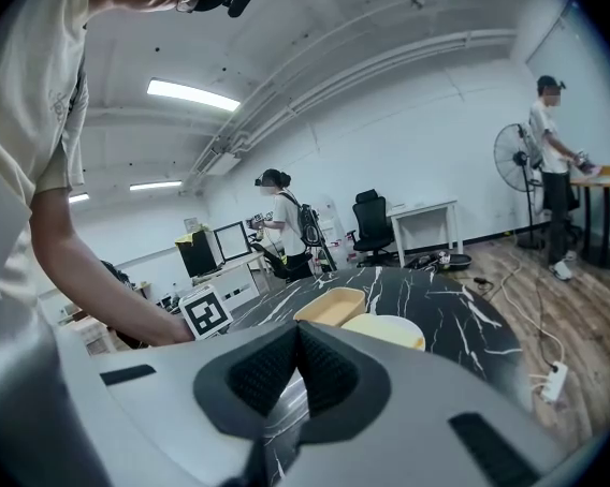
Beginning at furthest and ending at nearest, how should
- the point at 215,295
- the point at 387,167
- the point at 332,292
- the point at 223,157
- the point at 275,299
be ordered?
the point at 223,157
the point at 387,167
the point at 275,299
the point at 332,292
the point at 215,295

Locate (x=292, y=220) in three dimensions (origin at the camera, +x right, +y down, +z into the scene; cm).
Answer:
(-11.3, -21.3, 147.8)

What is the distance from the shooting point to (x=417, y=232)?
2175 millimetres

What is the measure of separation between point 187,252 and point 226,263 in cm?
51.7

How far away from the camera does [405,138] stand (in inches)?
74.79

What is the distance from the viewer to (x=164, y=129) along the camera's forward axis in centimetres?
189.6

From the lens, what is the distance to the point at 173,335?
0.178m

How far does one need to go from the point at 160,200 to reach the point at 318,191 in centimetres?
464.7

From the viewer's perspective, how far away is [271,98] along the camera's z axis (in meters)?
2.143

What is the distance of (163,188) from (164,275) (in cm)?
256.4

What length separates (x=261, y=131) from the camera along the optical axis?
245.6 centimetres

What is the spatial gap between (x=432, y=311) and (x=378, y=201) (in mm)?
2241

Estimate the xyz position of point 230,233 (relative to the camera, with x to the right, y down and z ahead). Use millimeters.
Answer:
(-988, -137, 2019)

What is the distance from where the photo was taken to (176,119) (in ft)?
6.448

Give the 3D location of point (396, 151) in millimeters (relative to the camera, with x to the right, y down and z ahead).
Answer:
(1350, -1336, 2024)

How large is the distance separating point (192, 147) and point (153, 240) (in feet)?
9.264

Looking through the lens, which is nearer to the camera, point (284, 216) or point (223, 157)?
point (284, 216)

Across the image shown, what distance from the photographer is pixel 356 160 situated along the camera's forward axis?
237.2cm

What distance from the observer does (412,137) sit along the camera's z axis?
184.1 centimetres

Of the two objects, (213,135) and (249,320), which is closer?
(249,320)

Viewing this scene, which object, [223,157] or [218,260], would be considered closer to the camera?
[218,260]

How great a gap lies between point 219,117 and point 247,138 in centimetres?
78.0

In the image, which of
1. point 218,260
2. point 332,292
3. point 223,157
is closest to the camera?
point 332,292
